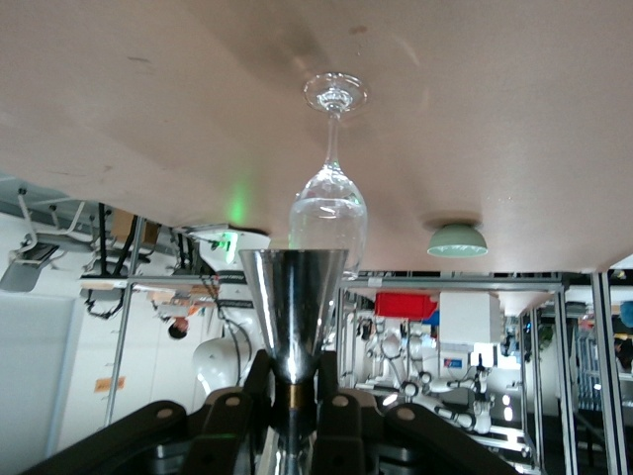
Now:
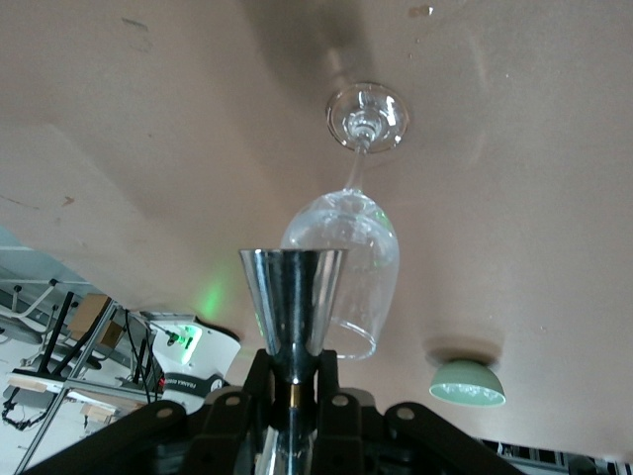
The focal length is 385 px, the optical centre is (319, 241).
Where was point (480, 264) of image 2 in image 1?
[448, 166]
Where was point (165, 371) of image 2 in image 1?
[215, 270]
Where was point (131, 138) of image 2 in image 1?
[150, 125]
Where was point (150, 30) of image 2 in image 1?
[151, 62]
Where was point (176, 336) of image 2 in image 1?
[217, 243]
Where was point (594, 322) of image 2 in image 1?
[548, 189]
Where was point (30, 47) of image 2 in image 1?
[58, 83]
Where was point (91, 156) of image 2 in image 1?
[120, 139]
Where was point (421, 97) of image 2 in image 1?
[373, 76]
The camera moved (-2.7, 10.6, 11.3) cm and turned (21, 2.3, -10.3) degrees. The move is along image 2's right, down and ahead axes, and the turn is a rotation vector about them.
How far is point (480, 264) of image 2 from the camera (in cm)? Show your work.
Match in image 1: (448, 166)
Lens distortion: small
Corrected for the turn = (448, 166) rotated by (-21, -2.3, 10.3) degrees = (430, 331)
Disparity in y = 331 - 264 = 67 px
Pixels from centre = 331 - 241 = 90 px
Depth = (focal length × move down - pixels from centre × move ahead) / disparity = (385 × 10.6 - 90 × 11.3) / 67 = (4081 - 1017) / 67 = 3064 / 67 = 45.7 cm
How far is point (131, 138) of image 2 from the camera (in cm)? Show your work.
Match in image 1: (150, 125)
Lens distortion: small
Corrected for the turn = (150, 125) rotated by (-21, -2.3, 10.3) degrees = (151, 240)
Disparity in y = 240 - 138 = 102 px
Pixels from centre = 240 - 241 = -1 px
Depth = (focal length × move down - pixels from centre × move ahead) / disparity = (385 × 10.6 - (-1) × 11.3) / 102 = (4081 - (-11.3)) / 102 = 4092.3 / 102 = 40.1 cm
